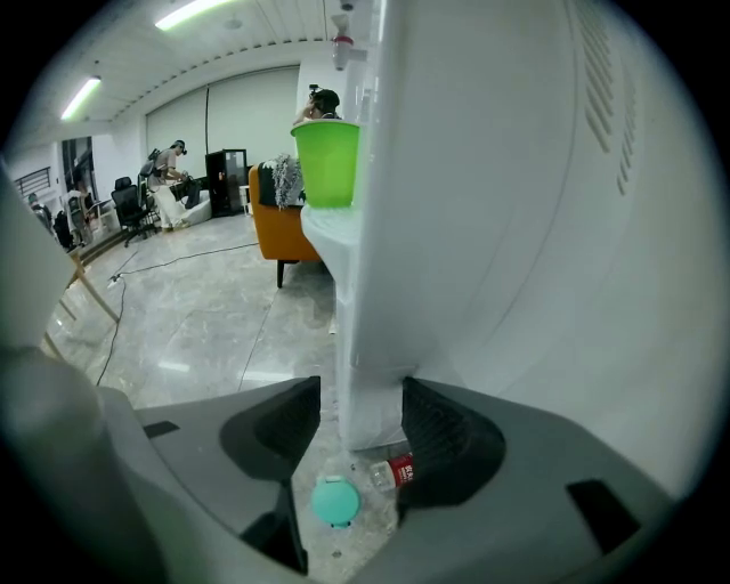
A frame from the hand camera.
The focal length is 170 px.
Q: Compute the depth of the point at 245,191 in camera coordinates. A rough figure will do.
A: 224 cm
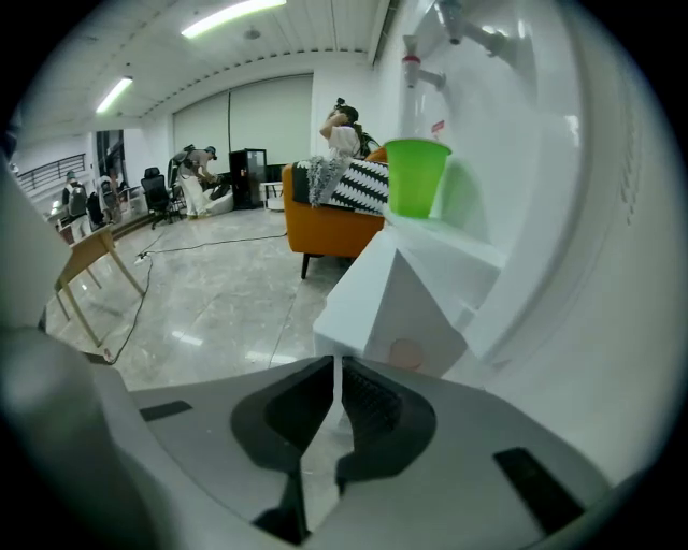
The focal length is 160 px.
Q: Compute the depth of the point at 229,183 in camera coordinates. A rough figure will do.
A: 247 cm
